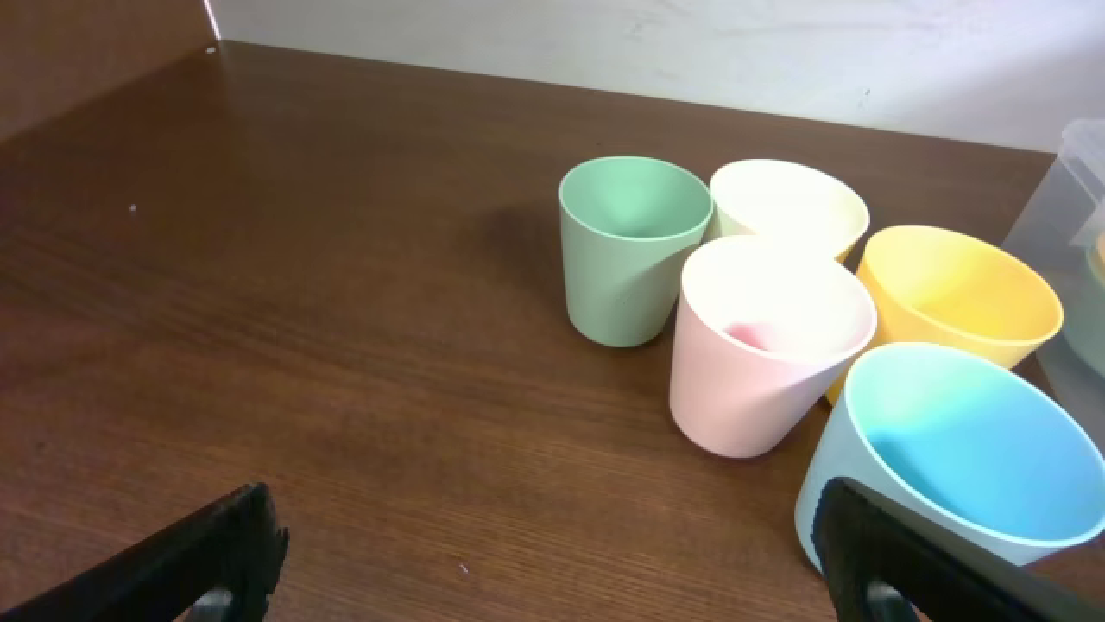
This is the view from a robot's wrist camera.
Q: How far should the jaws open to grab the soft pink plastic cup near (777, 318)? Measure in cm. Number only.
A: 9.8
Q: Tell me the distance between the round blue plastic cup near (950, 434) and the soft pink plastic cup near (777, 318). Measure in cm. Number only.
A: 8.4
